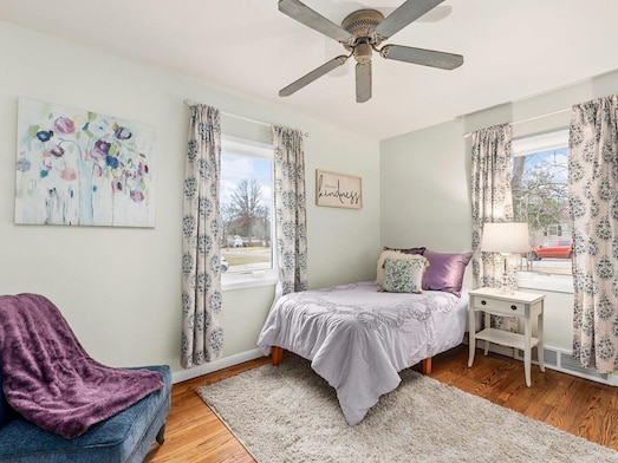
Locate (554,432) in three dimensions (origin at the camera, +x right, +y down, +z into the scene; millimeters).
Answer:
(1468, 1205, 2011)

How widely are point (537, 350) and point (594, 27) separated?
2596 millimetres

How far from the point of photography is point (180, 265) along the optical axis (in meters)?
2.65

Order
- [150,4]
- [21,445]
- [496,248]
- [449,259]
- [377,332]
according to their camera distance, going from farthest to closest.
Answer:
1. [449,259]
2. [496,248]
3. [377,332]
4. [150,4]
5. [21,445]

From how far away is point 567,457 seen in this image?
180cm

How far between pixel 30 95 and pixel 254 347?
263cm

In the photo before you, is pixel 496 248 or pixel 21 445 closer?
pixel 21 445

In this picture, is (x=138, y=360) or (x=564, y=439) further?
(x=138, y=360)

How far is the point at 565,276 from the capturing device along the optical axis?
300 centimetres

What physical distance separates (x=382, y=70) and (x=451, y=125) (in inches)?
60.1

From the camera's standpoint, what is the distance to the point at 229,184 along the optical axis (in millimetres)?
3099

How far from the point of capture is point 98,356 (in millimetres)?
2268

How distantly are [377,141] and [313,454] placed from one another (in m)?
3.69

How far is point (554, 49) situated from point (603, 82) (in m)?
0.78

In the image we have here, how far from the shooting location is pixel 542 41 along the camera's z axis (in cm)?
217

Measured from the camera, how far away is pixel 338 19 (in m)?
1.92

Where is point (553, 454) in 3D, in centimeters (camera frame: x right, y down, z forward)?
(133, 121, 183)

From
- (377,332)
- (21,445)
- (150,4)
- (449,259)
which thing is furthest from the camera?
(449,259)

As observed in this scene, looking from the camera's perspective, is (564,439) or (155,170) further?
(155,170)

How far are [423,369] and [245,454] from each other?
167 cm

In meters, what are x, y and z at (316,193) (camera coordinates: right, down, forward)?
(0.07, -0.44, 3.65)

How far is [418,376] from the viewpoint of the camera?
2.77 metres

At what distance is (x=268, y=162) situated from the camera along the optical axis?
11.0 ft
